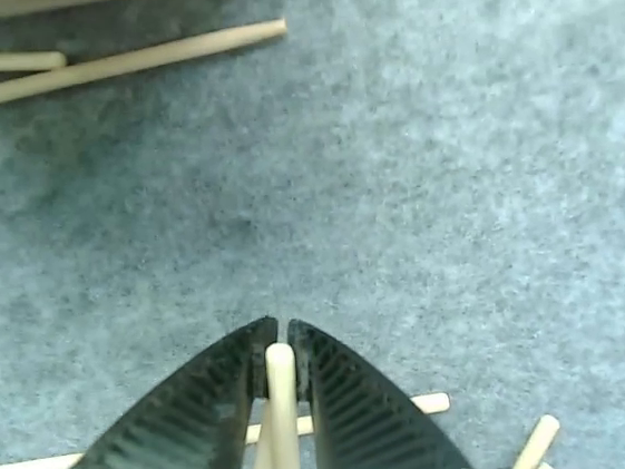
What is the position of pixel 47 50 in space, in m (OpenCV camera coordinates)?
(-0.086, -0.060, 0.164)

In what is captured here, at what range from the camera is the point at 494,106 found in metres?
0.148

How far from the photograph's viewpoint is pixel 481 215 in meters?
0.152

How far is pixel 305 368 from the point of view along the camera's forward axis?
0.116m

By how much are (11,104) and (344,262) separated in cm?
12.2

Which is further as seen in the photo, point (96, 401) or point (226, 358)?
point (96, 401)

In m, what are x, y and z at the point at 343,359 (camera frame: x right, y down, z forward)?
(0.007, 0.028, 0.113)

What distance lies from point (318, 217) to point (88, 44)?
0.093m

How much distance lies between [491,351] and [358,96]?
8.9 centimetres

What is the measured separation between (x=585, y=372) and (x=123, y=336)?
150 mm

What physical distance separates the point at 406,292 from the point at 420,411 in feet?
0.215

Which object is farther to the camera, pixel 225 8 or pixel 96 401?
pixel 96 401

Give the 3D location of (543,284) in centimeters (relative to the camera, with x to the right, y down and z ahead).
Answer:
(7.0, 1.5, 15.2)

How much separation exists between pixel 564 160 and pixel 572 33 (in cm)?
3.5

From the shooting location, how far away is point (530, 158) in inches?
5.83

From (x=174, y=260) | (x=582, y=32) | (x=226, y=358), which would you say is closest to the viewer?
(x=226, y=358)

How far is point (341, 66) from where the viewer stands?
0.152m

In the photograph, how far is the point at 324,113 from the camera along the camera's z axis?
15.4cm

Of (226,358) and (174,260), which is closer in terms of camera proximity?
(226,358)

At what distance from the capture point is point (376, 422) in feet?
0.302

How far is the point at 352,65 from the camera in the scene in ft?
0.497

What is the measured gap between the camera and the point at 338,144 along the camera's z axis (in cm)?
15.4

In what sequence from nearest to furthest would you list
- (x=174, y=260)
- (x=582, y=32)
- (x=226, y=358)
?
(x=226, y=358) → (x=582, y=32) → (x=174, y=260)
